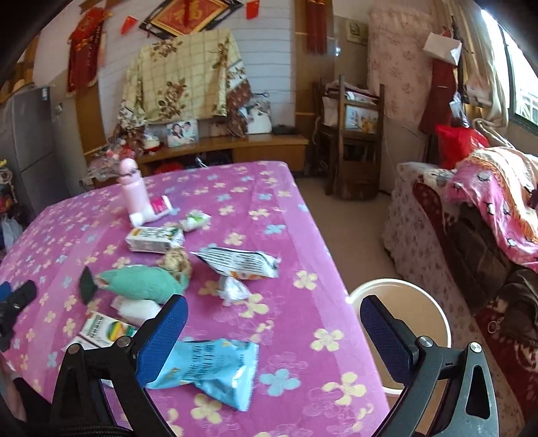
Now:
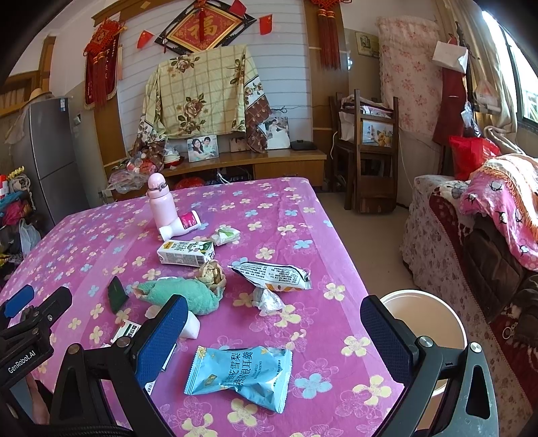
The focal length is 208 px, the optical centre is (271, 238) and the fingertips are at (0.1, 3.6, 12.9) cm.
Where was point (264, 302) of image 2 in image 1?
[227, 291]
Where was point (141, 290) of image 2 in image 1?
[103, 280]
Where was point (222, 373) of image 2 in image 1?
[184, 367]
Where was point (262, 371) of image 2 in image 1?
[224, 366]
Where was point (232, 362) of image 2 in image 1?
[193, 355]
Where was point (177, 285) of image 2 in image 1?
[138, 273]
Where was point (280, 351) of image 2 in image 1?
[245, 343]
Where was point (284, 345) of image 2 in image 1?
[249, 337]
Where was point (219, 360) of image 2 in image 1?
[181, 352]
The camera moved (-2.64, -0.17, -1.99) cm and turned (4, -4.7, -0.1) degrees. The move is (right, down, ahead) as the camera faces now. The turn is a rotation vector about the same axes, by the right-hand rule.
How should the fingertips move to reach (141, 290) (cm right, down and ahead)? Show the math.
In image 1: (103, 280)
Lens distortion: too large to triangulate
Estimated depth ≈ 23.9 cm
Right of the camera ≈ -17.9 cm
Down from the camera ≈ 7.1 cm
Offset = (right, down, depth) − fingertips = (-17.9, 7.1, 23.9) − (0.1, 3.6, 12.9) = (-18.0, 3.5, 11.0) cm
Would the fingertips close on that exact spot? no
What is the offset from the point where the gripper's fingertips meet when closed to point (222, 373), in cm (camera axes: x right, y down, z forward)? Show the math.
In image 1: (184, 367)
Lens distortion: too large to triangulate
Estimated depth ≈ 21.1 cm
Right of the camera ≈ -6.0 cm
Down from the camera ≈ 16.5 cm
Offset = (right, down, depth) − fingertips = (-6.0, 16.5, 21.1) − (0.1, 3.6, 12.9) = (-6.1, 12.9, 8.2) cm
Would the fingertips close on that exact spot? no
